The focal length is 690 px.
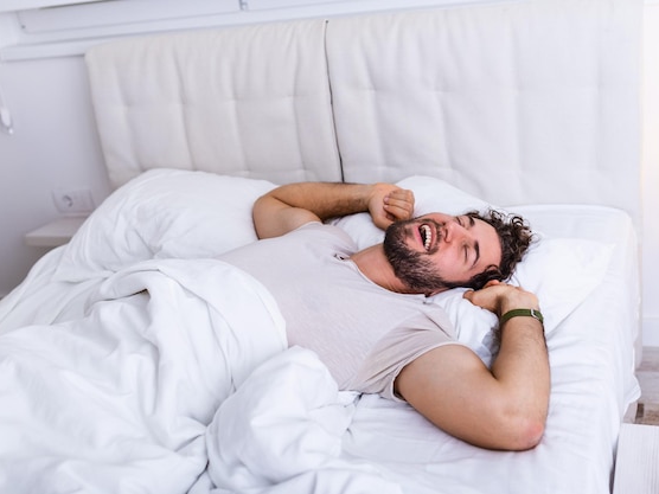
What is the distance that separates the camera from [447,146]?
2.01m

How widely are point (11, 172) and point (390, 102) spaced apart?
1.64 metres

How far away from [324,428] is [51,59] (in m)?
1.92

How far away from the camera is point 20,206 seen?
2.82m

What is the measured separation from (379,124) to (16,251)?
5.69 ft

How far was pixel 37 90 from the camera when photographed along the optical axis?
2.58m

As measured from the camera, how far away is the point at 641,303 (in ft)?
7.05

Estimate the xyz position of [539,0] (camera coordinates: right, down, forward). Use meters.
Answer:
(0.56, -0.65, 1.83)

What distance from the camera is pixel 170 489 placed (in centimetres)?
111

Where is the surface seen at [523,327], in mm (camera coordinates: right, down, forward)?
(379, 158, 1355)

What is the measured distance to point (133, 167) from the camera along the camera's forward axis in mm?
2409

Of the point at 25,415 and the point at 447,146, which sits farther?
the point at 447,146

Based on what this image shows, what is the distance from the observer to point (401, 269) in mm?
1570

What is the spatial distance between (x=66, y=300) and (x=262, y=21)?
3.48 ft

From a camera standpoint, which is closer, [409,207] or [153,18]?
[409,207]

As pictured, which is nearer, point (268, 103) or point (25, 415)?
point (25, 415)

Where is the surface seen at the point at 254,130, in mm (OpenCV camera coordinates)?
(-239, -369, 2198)

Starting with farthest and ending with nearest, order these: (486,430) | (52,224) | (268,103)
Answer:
(52,224), (268,103), (486,430)

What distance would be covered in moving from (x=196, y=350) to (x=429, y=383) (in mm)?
442

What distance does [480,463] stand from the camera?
1.16 m

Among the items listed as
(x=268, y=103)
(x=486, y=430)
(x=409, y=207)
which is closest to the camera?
(x=486, y=430)

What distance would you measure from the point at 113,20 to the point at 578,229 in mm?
1708

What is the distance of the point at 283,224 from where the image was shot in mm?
1876
